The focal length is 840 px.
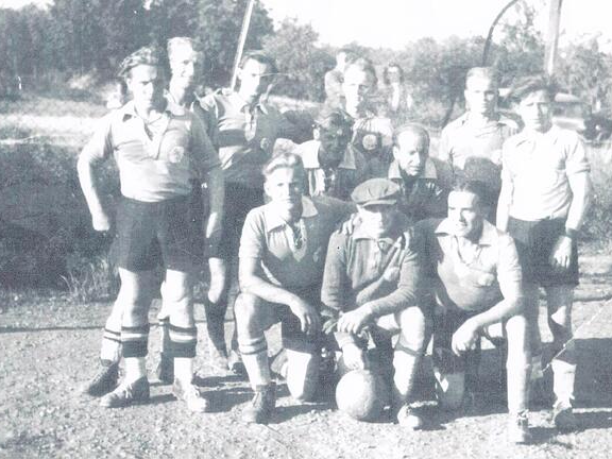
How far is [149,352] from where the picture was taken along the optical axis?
6090 mm

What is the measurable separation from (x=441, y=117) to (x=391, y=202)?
1352cm

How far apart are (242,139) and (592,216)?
6.94 meters

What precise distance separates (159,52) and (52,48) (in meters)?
4.07

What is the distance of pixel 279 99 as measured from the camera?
12.4 meters

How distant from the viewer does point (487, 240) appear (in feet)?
15.5

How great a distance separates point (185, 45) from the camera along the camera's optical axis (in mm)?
5220

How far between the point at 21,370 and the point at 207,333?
1293mm

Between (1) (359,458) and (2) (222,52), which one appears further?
(2) (222,52)

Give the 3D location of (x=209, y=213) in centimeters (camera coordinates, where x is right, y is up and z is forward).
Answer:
(-56, 10, 494)

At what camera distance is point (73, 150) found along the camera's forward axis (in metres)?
8.58

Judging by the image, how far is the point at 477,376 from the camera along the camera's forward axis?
17.3 feet

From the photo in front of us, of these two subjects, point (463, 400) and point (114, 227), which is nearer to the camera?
point (463, 400)

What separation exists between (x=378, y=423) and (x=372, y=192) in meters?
1.31

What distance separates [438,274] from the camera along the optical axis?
493 centimetres

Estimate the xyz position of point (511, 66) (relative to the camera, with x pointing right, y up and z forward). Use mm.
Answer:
(3393, 2693, 13771)

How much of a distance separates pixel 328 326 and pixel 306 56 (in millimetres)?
10972

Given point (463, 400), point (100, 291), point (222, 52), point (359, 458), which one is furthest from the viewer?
point (222, 52)

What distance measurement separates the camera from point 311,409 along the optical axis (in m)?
4.97

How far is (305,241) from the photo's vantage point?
4.93 meters

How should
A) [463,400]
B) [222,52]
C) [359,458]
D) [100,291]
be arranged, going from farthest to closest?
[222,52]
[100,291]
[463,400]
[359,458]

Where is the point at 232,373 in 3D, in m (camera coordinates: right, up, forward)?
(-0.49, -0.96, 5.63)

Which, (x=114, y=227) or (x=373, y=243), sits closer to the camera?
(x=373, y=243)
